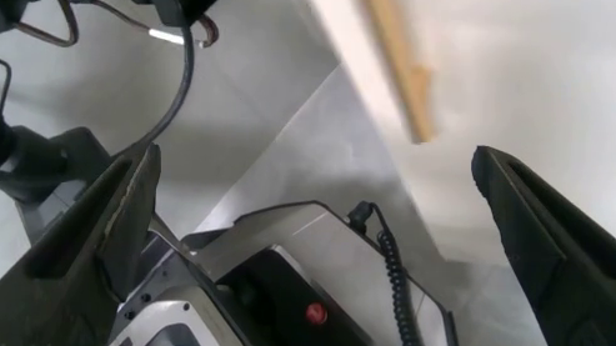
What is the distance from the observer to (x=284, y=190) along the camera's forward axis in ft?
3.147

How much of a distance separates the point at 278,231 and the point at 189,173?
37.1 centimetres

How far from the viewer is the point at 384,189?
2.748 ft

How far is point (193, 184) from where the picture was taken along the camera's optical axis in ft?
3.462

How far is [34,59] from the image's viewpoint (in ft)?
2.266

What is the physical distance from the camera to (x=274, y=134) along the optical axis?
103.6 centimetres

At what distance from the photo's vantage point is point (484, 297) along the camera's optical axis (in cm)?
69.9

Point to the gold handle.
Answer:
(391, 43)

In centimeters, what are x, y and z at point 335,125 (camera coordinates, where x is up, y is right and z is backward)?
(10.9, 6.3, -93.7)

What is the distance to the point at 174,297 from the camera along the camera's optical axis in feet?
1.637

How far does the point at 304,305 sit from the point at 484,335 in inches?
11.69

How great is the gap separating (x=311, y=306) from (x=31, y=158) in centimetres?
48.8

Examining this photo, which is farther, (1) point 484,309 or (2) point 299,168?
(2) point 299,168

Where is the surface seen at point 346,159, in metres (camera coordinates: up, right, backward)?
(0.031, 0.085, -0.899)

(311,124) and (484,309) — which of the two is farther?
(311,124)

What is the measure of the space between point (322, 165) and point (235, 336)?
18.42 inches

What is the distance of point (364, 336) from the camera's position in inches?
27.46
